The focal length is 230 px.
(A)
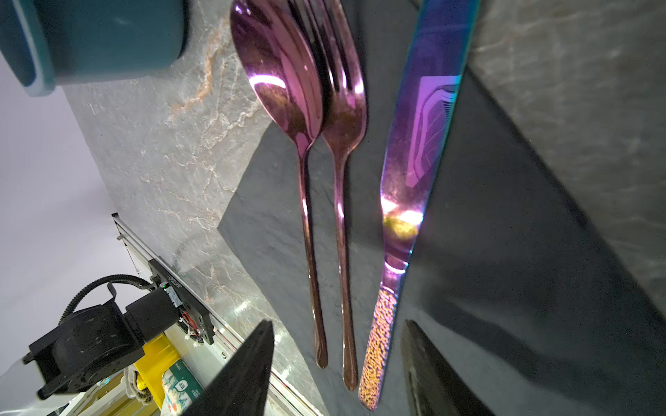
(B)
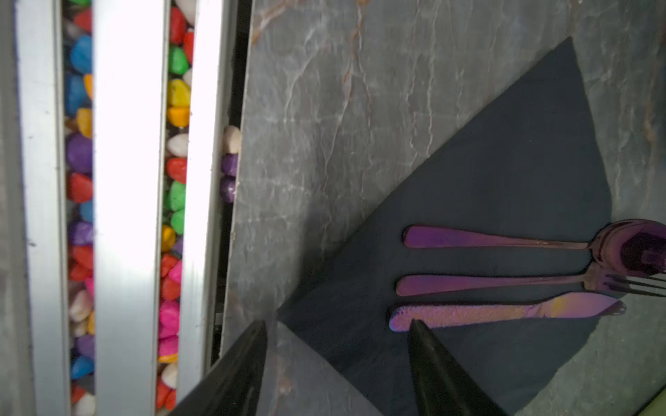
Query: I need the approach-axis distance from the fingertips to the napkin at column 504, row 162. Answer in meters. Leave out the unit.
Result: 0.063
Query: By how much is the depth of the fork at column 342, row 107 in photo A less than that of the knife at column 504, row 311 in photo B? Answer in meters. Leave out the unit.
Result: 0.061
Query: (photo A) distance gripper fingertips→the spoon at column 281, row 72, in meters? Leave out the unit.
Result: 0.098
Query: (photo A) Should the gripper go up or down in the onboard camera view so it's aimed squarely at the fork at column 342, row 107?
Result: up
